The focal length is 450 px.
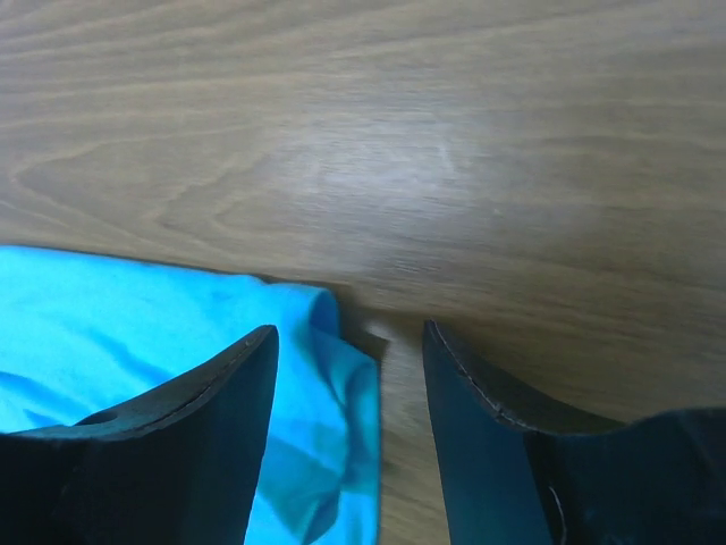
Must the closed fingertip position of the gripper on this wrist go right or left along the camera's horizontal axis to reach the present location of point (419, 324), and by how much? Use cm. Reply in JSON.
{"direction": "right", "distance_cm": 2.4}

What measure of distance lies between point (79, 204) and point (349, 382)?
188 mm

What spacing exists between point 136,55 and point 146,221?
7.5 centimetres

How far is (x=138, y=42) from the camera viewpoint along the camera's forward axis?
7.66 inches

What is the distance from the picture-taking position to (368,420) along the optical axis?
16.8 centimetres

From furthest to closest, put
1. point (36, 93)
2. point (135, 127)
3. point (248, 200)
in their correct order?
point (36, 93)
point (135, 127)
point (248, 200)

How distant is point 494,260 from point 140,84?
0.174m

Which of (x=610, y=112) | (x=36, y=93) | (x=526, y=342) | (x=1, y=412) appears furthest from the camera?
(x=1, y=412)

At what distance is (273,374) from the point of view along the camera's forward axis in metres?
0.137

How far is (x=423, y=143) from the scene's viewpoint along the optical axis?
0.140 meters

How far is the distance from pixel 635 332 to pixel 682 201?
3.6cm

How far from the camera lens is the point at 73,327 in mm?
261

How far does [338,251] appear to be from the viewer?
165 millimetres

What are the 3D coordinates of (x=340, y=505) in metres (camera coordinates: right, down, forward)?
(-0.010, 0.094, 0.182)

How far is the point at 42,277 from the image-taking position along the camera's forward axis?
0.876 feet

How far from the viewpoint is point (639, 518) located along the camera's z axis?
37 millimetres

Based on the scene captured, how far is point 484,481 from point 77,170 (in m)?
0.257

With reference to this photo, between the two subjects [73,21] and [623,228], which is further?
[73,21]

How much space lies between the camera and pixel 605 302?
0.406 feet

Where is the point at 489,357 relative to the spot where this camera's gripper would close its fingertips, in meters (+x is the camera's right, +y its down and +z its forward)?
(0.045, 0.007, -0.005)

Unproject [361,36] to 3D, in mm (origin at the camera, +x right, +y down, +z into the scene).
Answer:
(-1, -77, 143)

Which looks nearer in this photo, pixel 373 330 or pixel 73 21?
pixel 373 330

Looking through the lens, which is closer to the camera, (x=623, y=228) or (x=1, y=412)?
(x=623, y=228)

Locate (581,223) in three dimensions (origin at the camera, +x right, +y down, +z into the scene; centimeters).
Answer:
(6.0, -1.4, 12.3)

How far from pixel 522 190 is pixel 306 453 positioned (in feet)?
0.414

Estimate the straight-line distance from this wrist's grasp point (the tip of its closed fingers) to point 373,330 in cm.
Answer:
1.7

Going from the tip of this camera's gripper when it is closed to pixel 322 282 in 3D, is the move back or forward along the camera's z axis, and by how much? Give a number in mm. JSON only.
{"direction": "forward", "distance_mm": 22}
